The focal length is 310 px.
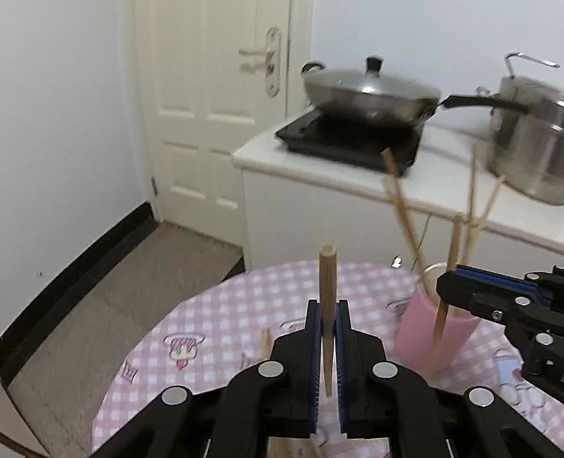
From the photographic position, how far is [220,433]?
0.183ft

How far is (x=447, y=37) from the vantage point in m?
0.659

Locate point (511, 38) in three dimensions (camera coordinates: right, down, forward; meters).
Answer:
(0.606, -0.539, 0.558)

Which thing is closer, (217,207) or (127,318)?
(127,318)

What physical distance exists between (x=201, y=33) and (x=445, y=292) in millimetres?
1242

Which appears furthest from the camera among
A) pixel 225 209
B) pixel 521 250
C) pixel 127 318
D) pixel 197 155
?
pixel 225 209

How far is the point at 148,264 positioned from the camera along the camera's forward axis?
148.1 cm

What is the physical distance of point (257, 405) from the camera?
66mm

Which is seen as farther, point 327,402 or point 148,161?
point 148,161

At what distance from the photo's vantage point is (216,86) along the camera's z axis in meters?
1.117

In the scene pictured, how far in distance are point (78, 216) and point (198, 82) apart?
872mm

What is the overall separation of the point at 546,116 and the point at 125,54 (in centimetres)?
163.8

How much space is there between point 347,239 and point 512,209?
1.103ft

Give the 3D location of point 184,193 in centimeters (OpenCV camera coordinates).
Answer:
(-50.9, -18.4, 155.0)

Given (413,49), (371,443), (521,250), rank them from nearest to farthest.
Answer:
1. (371,443)
2. (521,250)
3. (413,49)

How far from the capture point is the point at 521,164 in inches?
19.08

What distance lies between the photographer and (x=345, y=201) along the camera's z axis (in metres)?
0.554

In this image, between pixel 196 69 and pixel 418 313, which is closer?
pixel 418 313

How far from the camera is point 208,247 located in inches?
62.13

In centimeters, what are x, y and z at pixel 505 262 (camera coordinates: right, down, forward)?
(40.4, 6.2, 45.8)

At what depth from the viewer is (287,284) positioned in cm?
43.1

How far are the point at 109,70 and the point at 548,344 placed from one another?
1.679 metres

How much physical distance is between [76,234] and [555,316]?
1697mm
